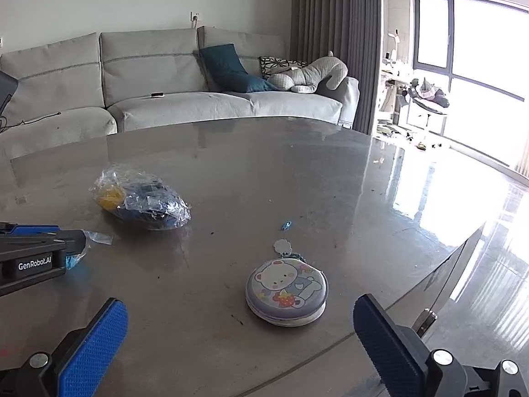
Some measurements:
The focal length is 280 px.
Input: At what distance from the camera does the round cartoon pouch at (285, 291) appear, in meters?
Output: approximately 0.178 m
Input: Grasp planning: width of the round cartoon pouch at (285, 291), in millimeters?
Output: approximately 54 mm
